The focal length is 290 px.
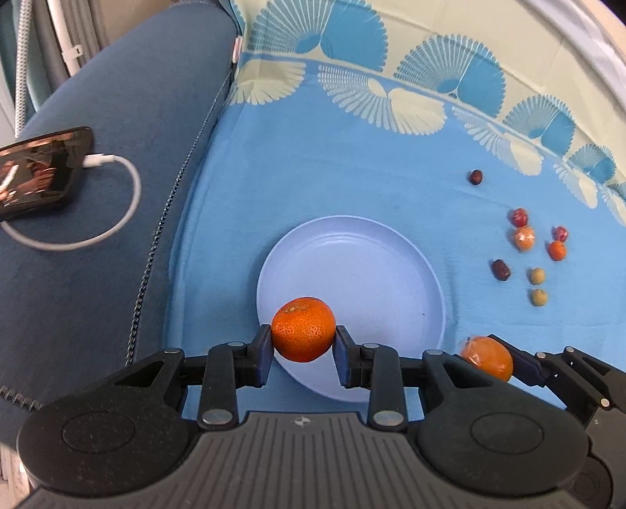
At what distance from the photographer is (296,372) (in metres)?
0.242

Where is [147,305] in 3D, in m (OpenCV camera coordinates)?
(-0.141, 0.039, 0.231)

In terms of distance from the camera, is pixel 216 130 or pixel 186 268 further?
pixel 216 130

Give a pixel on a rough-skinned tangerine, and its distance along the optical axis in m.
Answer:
(303, 329), 0.131 m

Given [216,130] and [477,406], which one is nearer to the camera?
[477,406]

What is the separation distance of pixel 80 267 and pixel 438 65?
64.9cm

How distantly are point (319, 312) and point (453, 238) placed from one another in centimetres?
30.5

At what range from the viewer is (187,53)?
0.942 feet

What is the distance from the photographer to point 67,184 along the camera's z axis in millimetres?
135

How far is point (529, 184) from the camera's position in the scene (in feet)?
1.493

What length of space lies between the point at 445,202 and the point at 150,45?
46.9 centimetres

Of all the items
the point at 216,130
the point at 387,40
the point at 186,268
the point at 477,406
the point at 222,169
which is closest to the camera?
the point at 477,406

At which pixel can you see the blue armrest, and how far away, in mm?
[117,117], 197 mm

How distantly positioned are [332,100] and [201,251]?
0.364m

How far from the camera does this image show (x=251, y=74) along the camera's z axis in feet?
1.503

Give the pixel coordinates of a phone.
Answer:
[39, 172]

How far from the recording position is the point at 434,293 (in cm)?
29.8

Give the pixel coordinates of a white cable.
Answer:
(136, 190)

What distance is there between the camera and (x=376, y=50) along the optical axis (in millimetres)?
438

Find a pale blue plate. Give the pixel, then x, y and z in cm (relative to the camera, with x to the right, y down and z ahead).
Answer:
(352, 266), at (5.1, 0.6, 31.4)

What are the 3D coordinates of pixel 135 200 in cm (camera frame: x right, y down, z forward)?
(-10.8, -3.9, 16.0)

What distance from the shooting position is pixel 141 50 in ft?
0.802
